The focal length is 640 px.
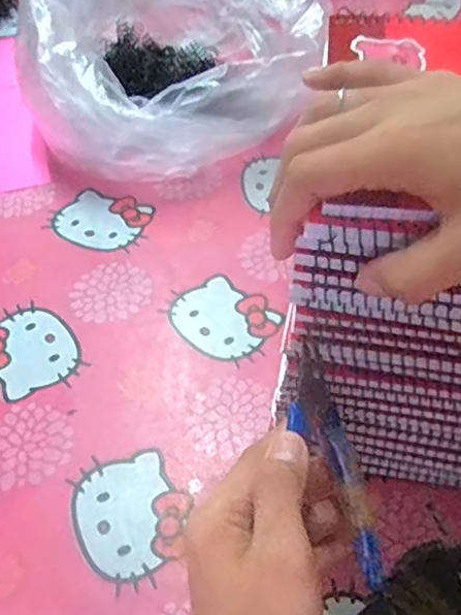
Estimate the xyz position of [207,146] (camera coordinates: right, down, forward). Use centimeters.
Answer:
(-2.1, -15.1, 59.1)

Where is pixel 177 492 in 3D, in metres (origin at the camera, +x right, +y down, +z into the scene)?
(-0.036, 0.125, 0.439)

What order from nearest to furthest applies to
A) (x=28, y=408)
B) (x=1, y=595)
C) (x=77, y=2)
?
(x=1, y=595) → (x=28, y=408) → (x=77, y=2)

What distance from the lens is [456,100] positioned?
245 millimetres

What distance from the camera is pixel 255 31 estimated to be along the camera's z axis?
599mm

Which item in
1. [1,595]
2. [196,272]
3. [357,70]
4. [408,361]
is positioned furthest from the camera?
[196,272]

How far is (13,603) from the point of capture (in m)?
0.400

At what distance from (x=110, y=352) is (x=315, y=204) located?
287 millimetres

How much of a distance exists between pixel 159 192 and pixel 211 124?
0.085 m

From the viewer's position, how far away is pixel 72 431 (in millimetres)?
468

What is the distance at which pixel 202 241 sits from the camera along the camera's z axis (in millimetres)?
575

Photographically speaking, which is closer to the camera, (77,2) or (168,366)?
(168,366)

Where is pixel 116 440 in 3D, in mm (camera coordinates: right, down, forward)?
(-82, 95, 464)

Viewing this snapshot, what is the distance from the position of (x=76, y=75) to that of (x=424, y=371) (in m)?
0.402

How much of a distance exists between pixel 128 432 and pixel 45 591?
0.372 ft

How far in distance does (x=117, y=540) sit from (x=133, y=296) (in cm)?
19.9

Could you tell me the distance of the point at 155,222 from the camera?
0.591 m

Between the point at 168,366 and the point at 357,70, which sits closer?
the point at 357,70

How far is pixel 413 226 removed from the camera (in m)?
0.265

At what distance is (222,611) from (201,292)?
0.310 metres

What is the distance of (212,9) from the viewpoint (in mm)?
671

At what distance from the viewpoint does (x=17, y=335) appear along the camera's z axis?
520mm
